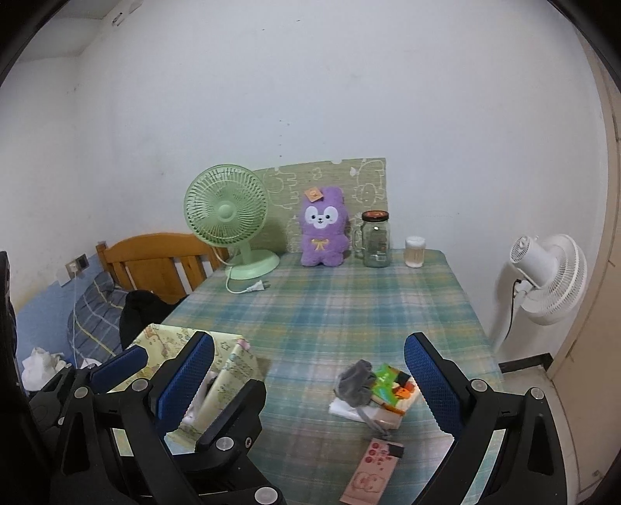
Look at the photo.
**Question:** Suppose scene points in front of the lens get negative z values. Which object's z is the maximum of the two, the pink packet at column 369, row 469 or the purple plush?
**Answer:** The pink packet.

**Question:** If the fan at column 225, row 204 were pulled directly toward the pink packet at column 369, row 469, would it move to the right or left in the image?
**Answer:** Right.

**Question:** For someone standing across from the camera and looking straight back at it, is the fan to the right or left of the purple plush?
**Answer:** Right.

